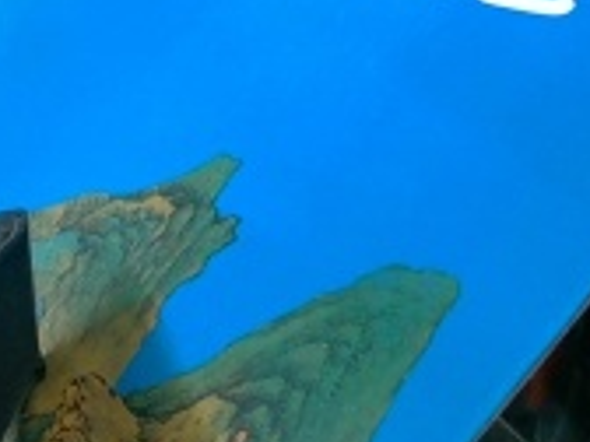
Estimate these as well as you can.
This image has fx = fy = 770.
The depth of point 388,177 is 8.9 centimeters.
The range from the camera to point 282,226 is 9.1 centimeters.
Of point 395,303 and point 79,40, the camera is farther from point 79,40.
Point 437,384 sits 7.9 centimeters from the camera.
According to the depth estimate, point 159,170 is 10.5 centimeters from the camera.
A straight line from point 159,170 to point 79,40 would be 4.2 centimeters long.
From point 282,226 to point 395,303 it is 1.7 centimeters.
